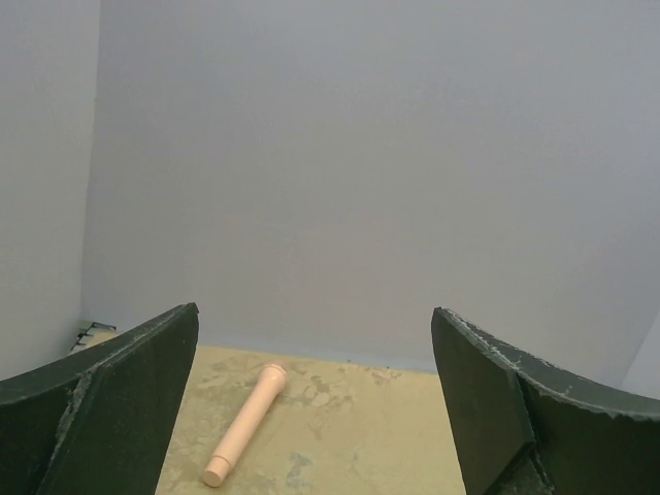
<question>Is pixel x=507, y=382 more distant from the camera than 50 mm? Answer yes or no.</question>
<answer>Yes.</answer>
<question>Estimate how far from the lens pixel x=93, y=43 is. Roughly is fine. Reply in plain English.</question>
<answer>In this image, the depth of pixel x=93, y=43 is roughly 581 mm.</answer>
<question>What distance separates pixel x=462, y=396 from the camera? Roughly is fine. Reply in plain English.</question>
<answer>Pixel x=462, y=396 sits 114 mm from the camera.</answer>
